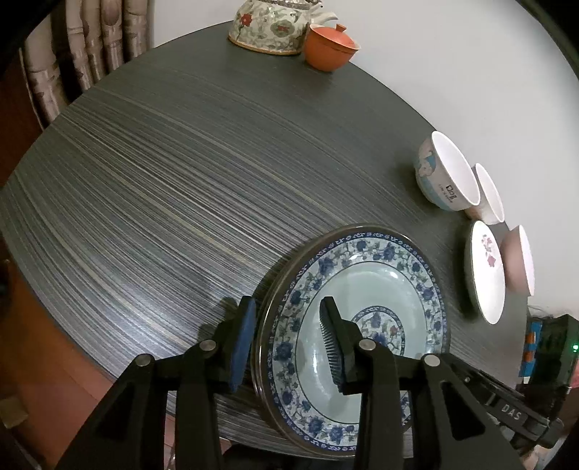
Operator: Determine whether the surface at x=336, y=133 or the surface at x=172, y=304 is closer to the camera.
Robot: the surface at x=172, y=304
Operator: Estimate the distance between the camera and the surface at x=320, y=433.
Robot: 11.9cm
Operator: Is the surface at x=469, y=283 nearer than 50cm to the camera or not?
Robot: yes
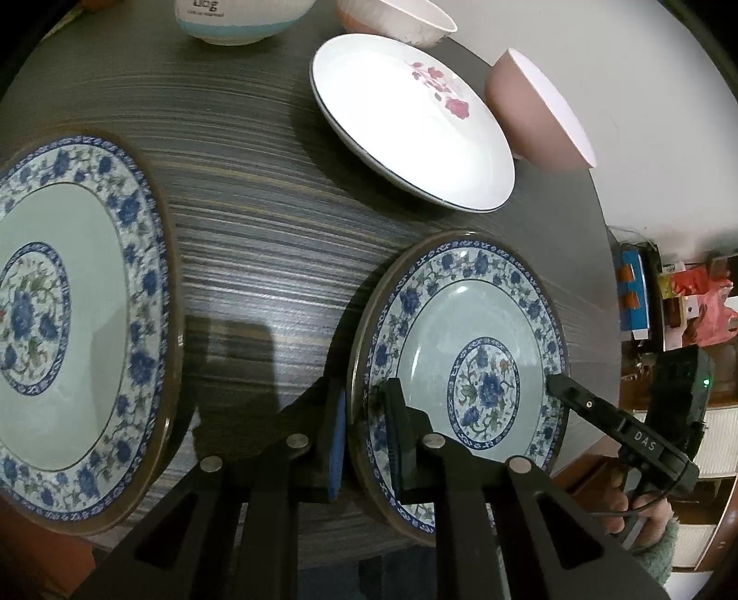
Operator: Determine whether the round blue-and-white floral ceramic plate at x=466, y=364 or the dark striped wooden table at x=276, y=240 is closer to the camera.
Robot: the dark striped wooden table
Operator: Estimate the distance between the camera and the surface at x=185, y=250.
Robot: 10.7cm
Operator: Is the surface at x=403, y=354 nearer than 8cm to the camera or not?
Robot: no
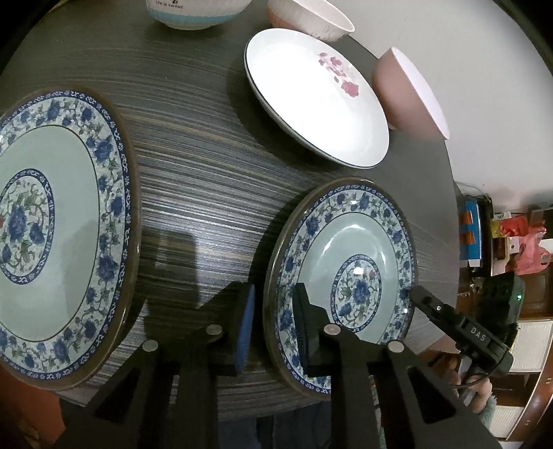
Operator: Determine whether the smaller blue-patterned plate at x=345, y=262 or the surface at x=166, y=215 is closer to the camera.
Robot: the surface at x=166, y=215
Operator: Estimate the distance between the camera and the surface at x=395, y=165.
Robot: 24.6cm
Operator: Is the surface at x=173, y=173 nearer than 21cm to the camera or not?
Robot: yes
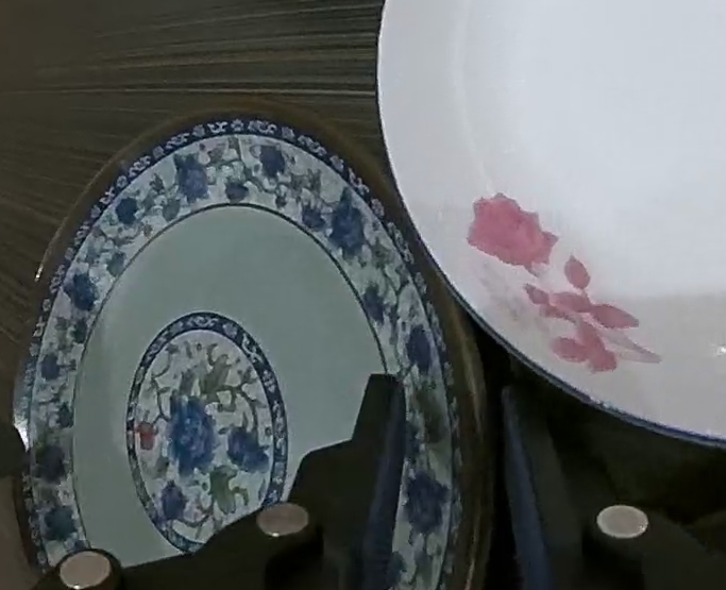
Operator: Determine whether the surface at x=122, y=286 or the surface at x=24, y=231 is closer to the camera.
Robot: the surface at x=122, y=286
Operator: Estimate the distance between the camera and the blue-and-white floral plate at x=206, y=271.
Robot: 19.9cm
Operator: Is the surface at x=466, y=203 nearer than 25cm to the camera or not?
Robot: yes
